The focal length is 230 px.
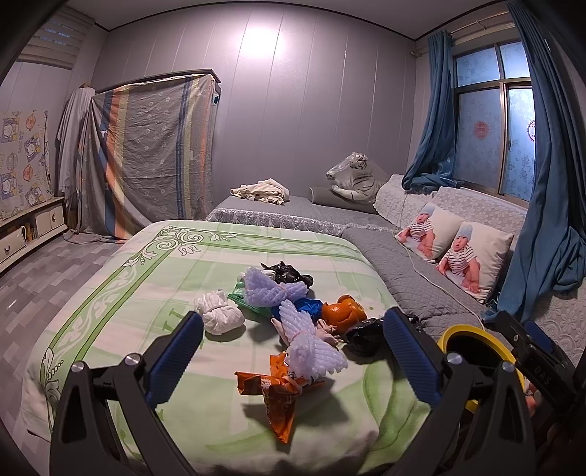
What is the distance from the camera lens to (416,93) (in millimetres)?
2018

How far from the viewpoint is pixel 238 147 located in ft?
7.236

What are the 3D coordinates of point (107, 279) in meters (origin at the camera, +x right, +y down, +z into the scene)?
(-0.414, 0.067, 0.371)

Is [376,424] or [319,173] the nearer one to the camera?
[376,424]

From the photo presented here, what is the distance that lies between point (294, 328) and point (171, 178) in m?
1.990

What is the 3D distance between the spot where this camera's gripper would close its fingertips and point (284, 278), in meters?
0.324

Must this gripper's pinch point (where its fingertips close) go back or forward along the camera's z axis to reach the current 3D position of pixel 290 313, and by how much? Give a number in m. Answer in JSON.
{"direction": "forward", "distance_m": 0.169}

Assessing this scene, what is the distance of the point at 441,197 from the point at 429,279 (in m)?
0.898

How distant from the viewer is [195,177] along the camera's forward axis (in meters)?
1.810

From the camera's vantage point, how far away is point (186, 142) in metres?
1.665

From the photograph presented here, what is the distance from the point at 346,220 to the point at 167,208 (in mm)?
1596

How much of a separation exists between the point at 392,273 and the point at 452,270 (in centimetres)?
40.0

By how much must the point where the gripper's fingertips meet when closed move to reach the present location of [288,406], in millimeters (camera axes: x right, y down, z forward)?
(-5, 127, 60)

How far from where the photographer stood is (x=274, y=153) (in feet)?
7.446

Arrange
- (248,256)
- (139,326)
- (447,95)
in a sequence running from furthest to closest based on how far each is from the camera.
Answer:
(447,95), (248,256), (139,326)

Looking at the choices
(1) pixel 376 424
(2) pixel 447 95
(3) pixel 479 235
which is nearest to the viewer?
(1) pixel 376 424

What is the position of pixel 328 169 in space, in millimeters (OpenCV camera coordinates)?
(388, -884, 2371)

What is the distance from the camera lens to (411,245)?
1308 millimetres

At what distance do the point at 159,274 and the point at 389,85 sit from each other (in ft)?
9.740

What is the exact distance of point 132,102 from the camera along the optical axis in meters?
1.404

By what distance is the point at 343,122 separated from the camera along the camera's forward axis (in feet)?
7.169

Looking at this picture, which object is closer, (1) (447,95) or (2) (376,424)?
(2) (376,424)

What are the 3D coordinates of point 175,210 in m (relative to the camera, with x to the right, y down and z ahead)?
(-1.092, -0.356, 1.863)

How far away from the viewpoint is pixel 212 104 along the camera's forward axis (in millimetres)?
1706

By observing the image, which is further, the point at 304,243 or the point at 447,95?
the point at 447,95

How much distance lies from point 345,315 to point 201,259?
0.372 metres

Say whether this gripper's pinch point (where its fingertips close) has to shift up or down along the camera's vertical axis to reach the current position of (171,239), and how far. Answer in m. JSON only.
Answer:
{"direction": "up", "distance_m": 0.064}
